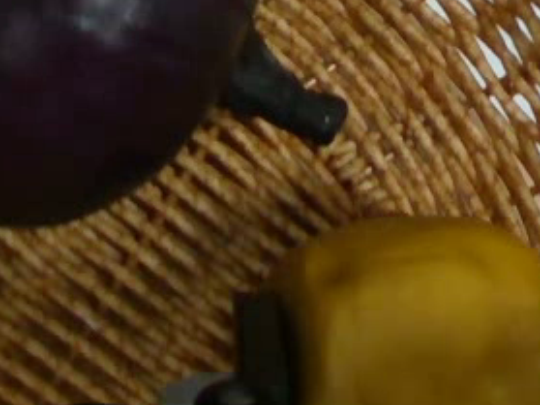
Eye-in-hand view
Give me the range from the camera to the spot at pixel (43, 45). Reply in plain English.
The distance from the camera to the spot at pixel (43, 45) is 141 mm.

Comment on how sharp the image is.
Somewhat blurry and soft

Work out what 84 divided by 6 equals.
84 divided by 6 equals 14.

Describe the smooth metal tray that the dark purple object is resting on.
The surface under the dark purple object is woven wicker, not smooth metal.

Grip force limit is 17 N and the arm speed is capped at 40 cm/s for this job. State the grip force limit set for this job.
17 N

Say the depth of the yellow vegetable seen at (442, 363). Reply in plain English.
From the viewpoint of this photo, the yellow vegetable seen at (442, 363) is 173 mm away.

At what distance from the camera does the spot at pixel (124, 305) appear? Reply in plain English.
By my estimate, the spot at pixel (124, 305) is 211 mm from the camera.

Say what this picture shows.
A close-up of a woven wicker surface with a dark purple, eggplant-like object with a stem at the upper left and a yellow, rounded object at the lower right, next to dark gripper parts.

